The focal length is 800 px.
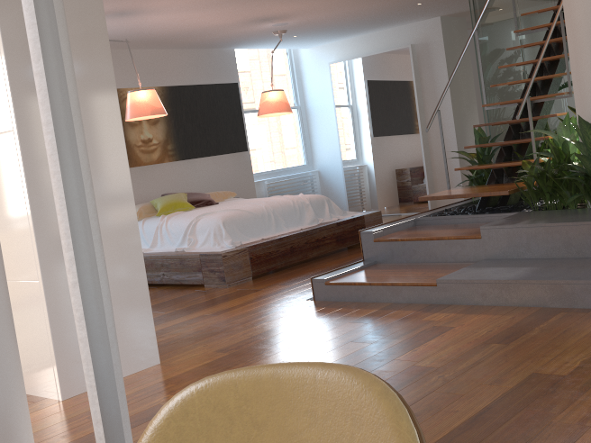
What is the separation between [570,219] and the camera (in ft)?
16.1

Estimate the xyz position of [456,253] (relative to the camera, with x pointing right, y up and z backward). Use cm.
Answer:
(108, -21, -534)

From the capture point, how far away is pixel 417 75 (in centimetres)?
972

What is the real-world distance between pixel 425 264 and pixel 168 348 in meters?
1.85

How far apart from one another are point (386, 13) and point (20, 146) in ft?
18.6

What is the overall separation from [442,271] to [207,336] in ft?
5.05

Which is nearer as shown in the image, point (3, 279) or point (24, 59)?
point (3, 279)

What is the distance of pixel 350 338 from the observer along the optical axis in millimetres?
4311

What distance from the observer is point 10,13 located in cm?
383

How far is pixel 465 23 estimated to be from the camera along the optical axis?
32.3ft

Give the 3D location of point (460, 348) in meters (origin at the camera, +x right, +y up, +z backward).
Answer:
(0.79, -0.61, -3.79)

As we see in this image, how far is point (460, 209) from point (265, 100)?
7.96ft

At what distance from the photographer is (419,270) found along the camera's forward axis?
5267mm

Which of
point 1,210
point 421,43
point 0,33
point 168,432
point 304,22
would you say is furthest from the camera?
point 421,43

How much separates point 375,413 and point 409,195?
8.98 meters

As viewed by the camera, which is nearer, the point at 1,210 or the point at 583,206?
the point at 1,210

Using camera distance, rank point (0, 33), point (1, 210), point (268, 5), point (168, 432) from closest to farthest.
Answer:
point (168, 432) < point (0, 33) < point (1, 210) < point (268, 5)

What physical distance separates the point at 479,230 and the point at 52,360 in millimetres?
2894

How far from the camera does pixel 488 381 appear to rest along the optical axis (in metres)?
3.27

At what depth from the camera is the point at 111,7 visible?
20.8 feet

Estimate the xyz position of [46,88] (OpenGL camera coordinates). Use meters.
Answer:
(-0.66, 0.35, -2.13)

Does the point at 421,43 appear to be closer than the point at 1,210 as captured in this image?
No

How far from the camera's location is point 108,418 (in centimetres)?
232
